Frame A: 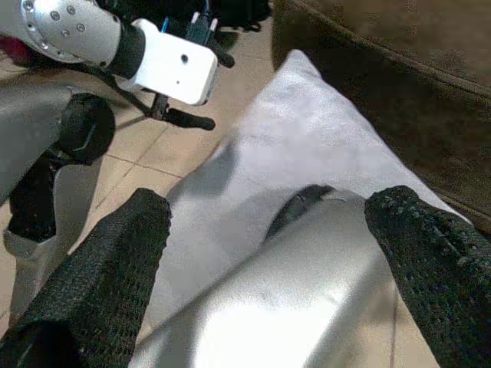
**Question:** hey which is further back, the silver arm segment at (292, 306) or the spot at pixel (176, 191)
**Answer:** the spot at pixel (176, 191)

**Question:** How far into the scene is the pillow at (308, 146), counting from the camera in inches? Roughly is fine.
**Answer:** about 11 inches

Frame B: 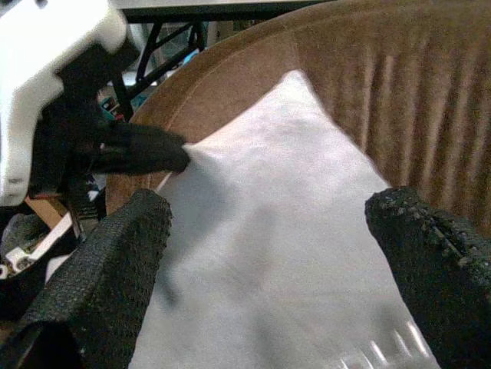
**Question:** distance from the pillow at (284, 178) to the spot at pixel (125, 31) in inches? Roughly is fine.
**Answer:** about 7 inches

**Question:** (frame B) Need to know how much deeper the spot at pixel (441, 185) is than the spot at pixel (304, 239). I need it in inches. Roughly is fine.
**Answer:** about 9 inches

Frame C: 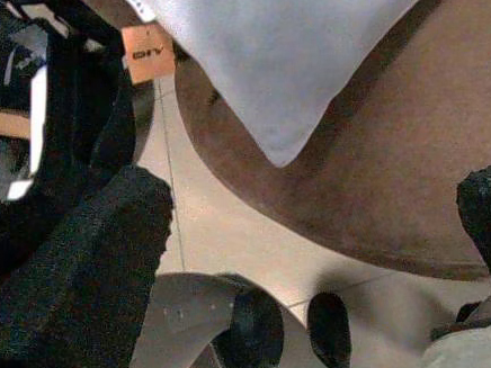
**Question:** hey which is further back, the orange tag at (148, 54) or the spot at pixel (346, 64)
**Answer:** the orange tag at (148, 54)

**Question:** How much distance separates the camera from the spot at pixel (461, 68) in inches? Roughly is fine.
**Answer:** about 14 inches

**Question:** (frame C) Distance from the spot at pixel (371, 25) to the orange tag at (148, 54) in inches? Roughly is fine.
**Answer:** about 8 inches

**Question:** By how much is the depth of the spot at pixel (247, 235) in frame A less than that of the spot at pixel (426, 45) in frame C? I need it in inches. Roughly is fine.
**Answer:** 2 inches

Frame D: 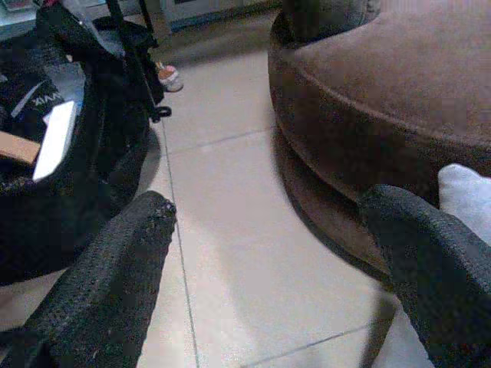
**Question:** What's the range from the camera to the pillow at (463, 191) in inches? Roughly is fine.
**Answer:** about 11 inches

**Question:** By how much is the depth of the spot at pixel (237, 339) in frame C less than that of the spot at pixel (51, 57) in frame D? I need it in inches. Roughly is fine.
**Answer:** 14 inches

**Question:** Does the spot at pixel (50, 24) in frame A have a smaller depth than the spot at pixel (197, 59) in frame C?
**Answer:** yes

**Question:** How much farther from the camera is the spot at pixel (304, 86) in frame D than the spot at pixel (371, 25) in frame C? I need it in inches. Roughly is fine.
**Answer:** 3 inches

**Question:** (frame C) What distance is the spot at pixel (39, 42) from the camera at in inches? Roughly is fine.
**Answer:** about 43 inches

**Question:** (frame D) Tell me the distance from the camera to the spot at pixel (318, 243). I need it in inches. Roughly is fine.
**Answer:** about 25 inches

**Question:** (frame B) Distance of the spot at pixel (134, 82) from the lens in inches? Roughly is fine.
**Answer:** about 36 inches

